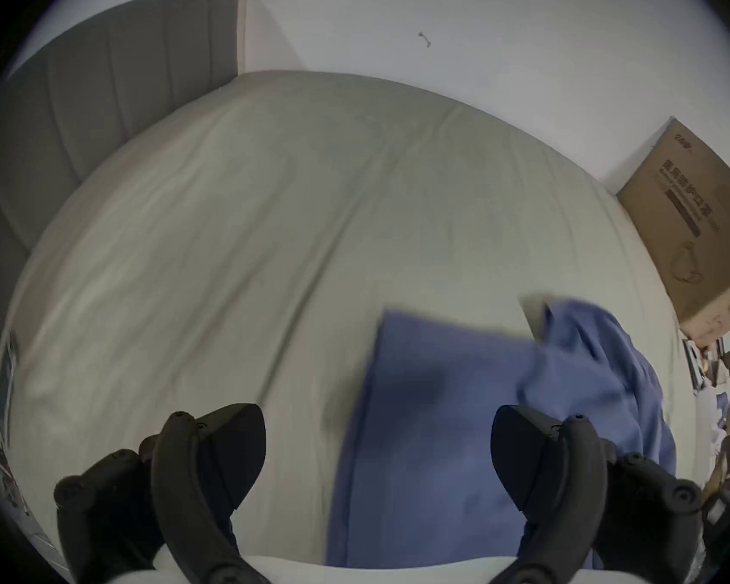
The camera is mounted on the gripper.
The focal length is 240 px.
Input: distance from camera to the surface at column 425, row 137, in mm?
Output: 330mm.
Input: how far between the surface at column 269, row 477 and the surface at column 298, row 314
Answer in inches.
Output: 4.2in.
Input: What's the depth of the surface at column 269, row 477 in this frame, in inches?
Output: 4.2in.
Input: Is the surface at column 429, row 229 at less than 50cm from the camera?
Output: Yep.
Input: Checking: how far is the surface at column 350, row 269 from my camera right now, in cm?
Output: 18.4cm.
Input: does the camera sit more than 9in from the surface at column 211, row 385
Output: Nope.
